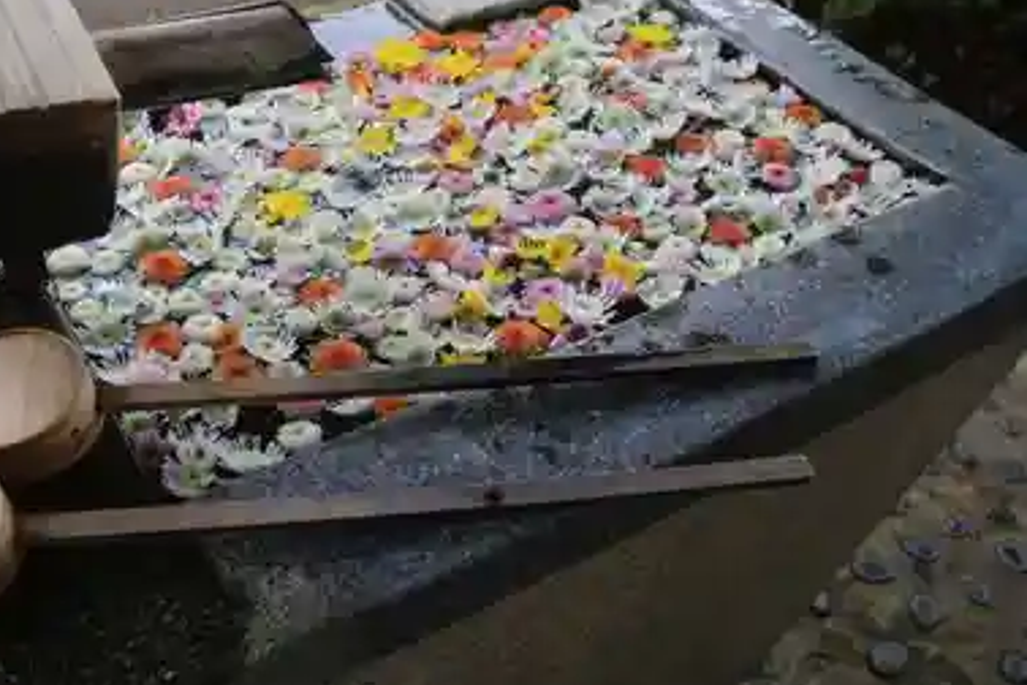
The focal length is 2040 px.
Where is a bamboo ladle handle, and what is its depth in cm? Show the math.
Location: (457, 376)
Edge pixels: (99, 398), (816, 360)
Span in pixels = sqrt((816 - 99)**2 + (398 - 360)**2) = 718 px
Physical span ~ 38.8 cm
Distance from the camera = focal length * physical span / span in pixels = 2040 * 38.8 / 718 = 110.2 cm
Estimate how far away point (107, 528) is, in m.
0.989
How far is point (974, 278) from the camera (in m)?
1.208
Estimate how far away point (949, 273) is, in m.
1.212
